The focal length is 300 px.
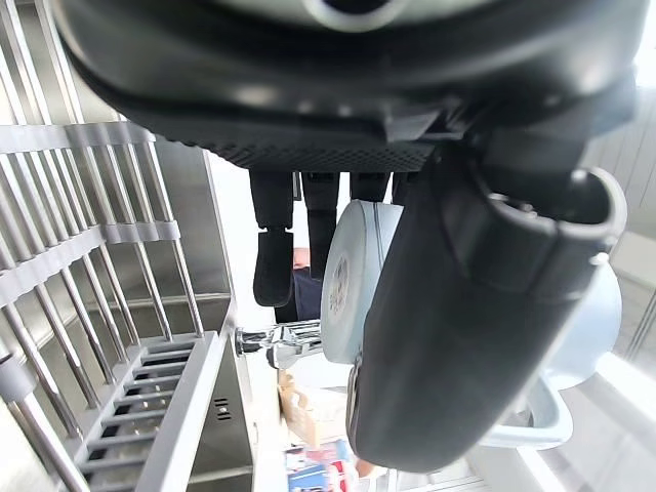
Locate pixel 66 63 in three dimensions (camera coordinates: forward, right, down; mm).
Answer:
(202, -186, -133)

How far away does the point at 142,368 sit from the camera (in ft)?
0.98

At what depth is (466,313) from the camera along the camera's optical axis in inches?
2.14

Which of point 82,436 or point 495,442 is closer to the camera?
point 495,442

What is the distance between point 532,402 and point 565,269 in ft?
0.29

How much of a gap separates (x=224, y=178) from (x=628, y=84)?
481 mm

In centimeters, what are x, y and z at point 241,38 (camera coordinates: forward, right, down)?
(4.2, -1.4, -3.1)

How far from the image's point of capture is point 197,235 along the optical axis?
41.1 centimetres

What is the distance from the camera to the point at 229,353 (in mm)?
458

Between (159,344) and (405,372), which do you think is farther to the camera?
(159,344)

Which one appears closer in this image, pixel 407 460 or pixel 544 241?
pixel 544 241

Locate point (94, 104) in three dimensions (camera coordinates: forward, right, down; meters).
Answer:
(0.223, -0.182, -0.115)

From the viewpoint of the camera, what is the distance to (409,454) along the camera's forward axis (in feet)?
0.25

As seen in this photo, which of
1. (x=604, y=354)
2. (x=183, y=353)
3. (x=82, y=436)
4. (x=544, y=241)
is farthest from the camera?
(x=183, y=353)

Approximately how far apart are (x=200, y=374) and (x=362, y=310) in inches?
10.52

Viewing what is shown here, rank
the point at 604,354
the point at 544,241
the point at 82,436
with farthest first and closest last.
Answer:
the point at 82,436 > the point at 604,354 > the point at 544,241

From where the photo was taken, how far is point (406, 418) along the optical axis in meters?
0.07

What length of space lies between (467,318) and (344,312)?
61mm

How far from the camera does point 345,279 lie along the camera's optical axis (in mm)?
113

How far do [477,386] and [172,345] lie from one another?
349 mm

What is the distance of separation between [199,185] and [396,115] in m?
0.39

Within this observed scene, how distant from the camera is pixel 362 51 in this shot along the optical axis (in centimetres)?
4.3

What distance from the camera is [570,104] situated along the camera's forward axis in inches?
1.80
